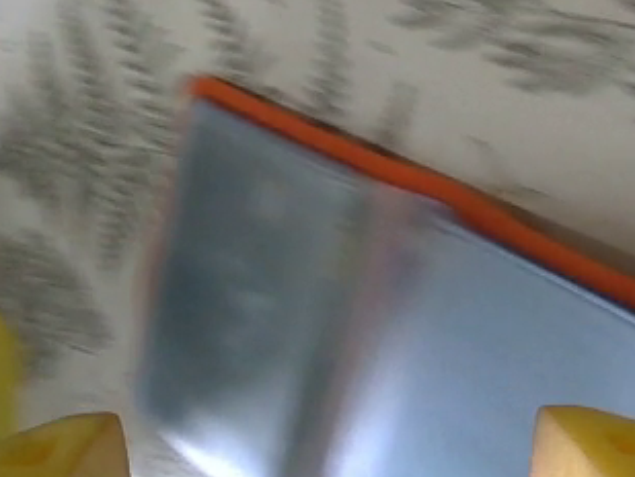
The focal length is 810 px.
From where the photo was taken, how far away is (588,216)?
157 millimetres

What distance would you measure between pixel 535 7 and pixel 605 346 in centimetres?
6.6

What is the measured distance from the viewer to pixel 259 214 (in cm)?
19.7

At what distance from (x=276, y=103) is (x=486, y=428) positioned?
87 millimetres

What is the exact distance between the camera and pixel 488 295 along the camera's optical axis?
163 mm

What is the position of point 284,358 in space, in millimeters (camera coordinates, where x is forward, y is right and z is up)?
(199, -8, -29)

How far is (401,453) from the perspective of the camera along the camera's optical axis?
0.615 ft

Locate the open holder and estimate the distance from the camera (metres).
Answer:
(438,350), 0.174 metres

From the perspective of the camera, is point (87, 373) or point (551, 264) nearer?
point (551, 264)

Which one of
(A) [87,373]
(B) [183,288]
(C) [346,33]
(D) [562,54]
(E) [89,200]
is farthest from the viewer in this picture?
(A) [87,373]

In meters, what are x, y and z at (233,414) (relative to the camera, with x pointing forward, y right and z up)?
(0.214, -0.022, -0.045)

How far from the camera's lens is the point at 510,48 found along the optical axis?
157 millimetres

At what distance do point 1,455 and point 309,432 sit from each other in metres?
0.125

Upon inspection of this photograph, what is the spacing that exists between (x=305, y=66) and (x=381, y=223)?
42 millimetres

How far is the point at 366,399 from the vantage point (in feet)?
0.623

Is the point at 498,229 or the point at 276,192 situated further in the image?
the point at 276,192

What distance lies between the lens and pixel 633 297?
0.498 feet

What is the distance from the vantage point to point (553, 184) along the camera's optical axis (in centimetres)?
15.9
